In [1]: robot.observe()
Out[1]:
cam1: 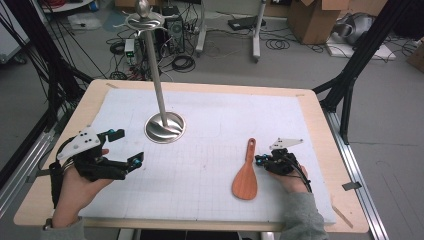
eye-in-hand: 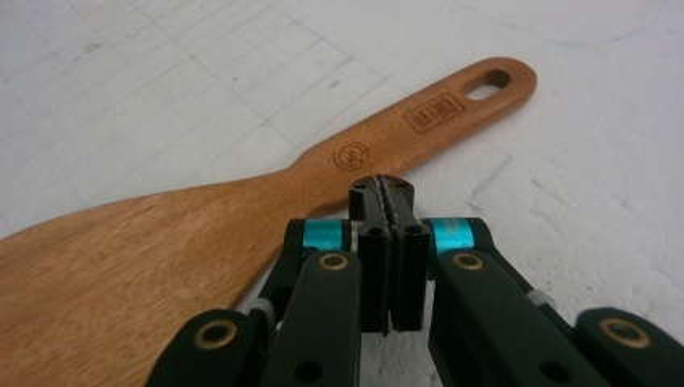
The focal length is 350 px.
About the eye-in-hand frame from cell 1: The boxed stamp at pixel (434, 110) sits 4.6 inches from the camera.
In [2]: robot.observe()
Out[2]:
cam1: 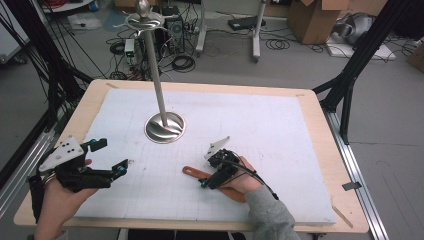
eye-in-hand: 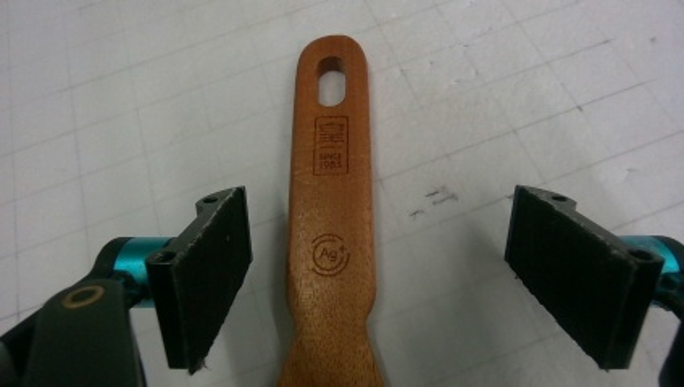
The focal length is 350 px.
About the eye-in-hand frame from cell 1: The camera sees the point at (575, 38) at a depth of 5.7 inches.
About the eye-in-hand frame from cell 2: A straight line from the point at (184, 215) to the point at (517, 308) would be 4.1 inches long.
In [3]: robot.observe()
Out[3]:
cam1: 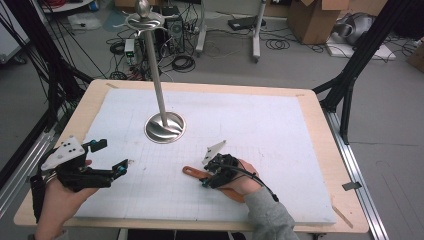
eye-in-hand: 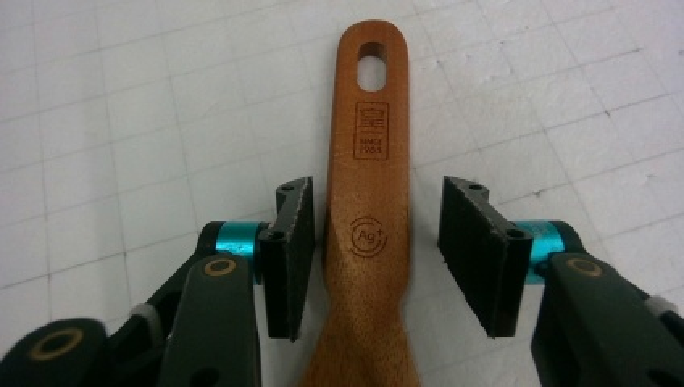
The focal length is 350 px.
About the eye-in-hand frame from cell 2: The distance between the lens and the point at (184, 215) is 4.4 inches.
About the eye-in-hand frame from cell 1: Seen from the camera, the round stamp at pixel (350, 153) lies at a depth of 4.2 inches.
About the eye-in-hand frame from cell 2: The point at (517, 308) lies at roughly 3.8 inches from the camera.
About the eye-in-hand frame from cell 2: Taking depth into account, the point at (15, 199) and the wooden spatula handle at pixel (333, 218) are 4.4 inches apart.
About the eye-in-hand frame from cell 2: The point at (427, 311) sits 3.9 inches from the camera.
